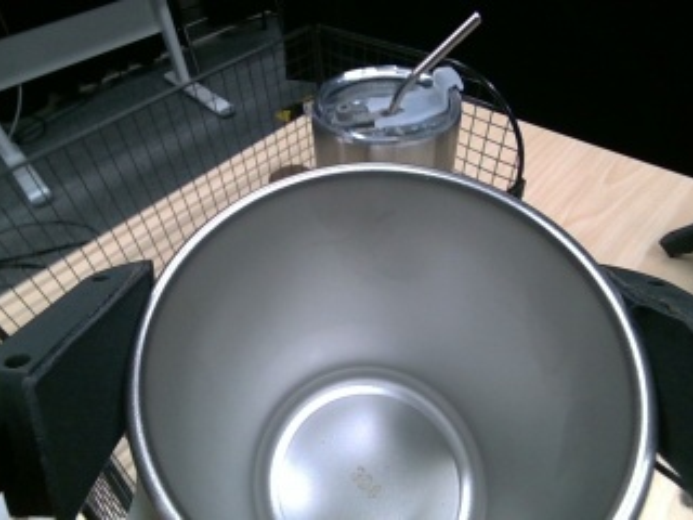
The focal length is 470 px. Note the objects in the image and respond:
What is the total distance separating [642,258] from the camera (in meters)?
0.412

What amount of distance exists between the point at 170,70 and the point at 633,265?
7.291 ft

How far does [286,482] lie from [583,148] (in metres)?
0.535

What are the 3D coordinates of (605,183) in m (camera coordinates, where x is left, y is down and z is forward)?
(-0.263, -0.078, 0.485)

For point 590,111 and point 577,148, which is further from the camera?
point 590,111

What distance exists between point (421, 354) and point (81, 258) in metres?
0.433

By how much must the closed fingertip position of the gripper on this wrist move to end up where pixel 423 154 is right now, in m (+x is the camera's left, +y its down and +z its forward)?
(-0.035, -0.063, 0.138)

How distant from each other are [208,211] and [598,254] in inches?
14.70

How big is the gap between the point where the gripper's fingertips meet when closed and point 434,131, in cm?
16.1

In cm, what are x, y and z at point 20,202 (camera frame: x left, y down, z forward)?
(107.2, -18.8, 149.7)

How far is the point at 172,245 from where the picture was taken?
45.3 cm

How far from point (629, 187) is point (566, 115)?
43.8 cm

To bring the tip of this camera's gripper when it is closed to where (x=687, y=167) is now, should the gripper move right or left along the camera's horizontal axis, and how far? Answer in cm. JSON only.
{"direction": "right", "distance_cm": 53.3}

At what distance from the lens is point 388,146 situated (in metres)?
0.245

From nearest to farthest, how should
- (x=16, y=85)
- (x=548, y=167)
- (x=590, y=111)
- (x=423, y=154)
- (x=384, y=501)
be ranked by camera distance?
(x=384, y=501) < (x=423, y=154) < (x=548, y=167) < (x=590, y=111) < (x=16, y=85)

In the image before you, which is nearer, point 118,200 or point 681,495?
point 681,495

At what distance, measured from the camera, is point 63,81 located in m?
1.964

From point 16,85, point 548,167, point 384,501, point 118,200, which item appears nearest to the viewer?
point 384,501

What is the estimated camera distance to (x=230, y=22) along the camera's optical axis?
244.6 cm

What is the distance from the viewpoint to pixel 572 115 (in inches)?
33.41

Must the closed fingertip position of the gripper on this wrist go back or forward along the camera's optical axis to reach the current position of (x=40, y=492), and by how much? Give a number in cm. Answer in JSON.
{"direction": "back", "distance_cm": 5.4}

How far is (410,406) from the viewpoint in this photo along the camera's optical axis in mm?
113

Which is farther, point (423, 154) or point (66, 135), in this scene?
point (66, 135)

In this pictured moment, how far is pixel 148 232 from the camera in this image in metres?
0.467

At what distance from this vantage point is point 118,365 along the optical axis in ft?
0.251

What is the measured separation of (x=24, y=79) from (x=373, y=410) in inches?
78.37

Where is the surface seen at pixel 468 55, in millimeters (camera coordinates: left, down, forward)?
(-244, -409, 946)
